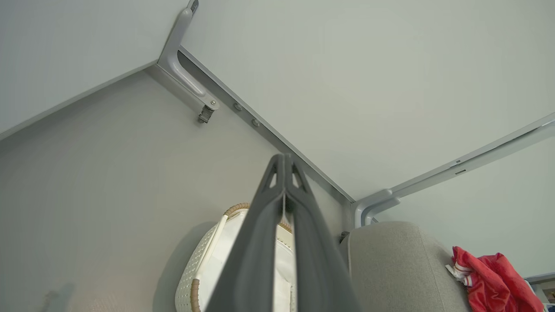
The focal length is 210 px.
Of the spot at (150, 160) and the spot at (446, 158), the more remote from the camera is the spot at (446, 158).
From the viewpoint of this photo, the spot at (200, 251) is 16.0in away.
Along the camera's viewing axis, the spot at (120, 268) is 15.6in out.
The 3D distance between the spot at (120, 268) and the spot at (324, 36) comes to 30.1in.
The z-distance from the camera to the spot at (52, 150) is 16.3in.
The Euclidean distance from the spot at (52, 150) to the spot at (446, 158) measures 45.3in.
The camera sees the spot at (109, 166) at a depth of 18.7in.
